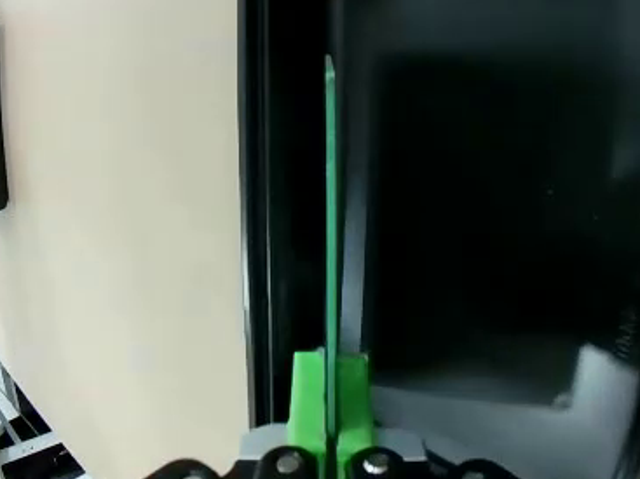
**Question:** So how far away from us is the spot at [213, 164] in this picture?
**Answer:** 25.9 cm.

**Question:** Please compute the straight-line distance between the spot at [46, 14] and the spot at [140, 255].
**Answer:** 18.4 cm.

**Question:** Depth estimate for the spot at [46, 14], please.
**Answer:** 36.9 cm.

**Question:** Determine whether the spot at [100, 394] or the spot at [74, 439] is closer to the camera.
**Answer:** The spot at [100, 394].

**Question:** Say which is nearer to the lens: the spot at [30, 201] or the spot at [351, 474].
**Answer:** The spot at [351, 474].

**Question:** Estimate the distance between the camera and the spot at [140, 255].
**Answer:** 32.8 cm.

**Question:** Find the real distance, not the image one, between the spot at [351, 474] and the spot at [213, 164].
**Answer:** 17.9 cm.

